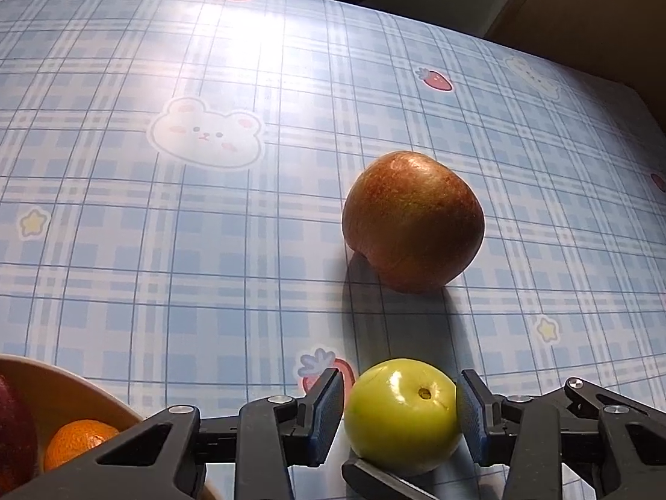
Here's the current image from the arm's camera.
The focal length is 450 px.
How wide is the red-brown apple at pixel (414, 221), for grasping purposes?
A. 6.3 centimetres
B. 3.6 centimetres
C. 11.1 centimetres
A.
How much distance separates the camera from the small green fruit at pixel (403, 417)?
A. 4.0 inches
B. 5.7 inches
B.
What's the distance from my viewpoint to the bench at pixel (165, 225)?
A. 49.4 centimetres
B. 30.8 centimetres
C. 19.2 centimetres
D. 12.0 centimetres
C.
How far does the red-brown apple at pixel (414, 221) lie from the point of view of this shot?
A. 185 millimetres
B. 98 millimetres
A.
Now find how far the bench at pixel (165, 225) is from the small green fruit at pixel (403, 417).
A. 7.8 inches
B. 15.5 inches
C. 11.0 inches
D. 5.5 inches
D.
